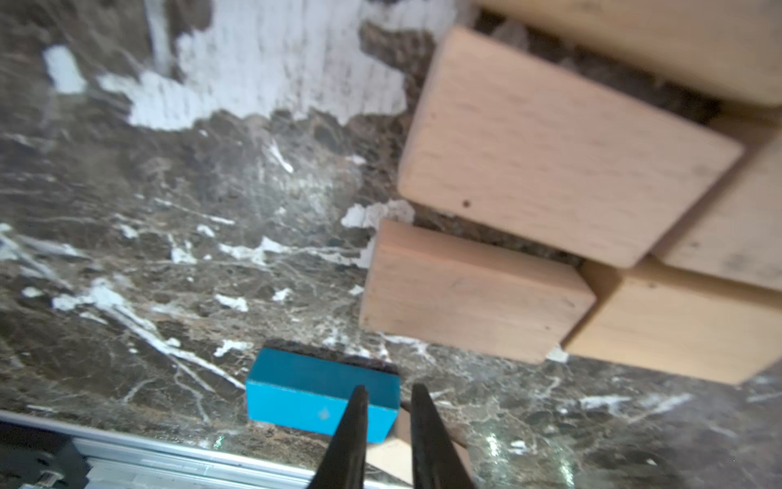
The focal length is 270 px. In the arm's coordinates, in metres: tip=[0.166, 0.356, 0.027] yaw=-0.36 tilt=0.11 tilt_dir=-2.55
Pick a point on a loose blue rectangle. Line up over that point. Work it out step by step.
Loose blue rectangle: at (322, 394)
Where the gripper would land: (393, 351)
Offset right in the picture ~ -0.026 m
Offset up in the picture ~ -0.009 m
Picture right, in the arm's axes = (cos(yaw), sin(yaw)) = (cos(-0.36), sin(-0.36)) = (0.936, -0.352)
Picture up, in the arm's axes = (-sin(yaw), cos(yaw)) = (0.352, 0.936)
Move = offset right * picture right + offset up * picture up = -0.026 * (0.936, -0.352) + (-0.009) * (0.352, 0.936) = (-0.028, 0.001) m
Target = tip + move = (0.166, 0.356) + (-0.028, 0.001) = (0.138, 0.357) m
Distance to move = sqrt((-0.028)**2 + 0.001**2) = 0.028 m
Lined up already (within 0.02 m)? 0.028 >= 0.02, so no
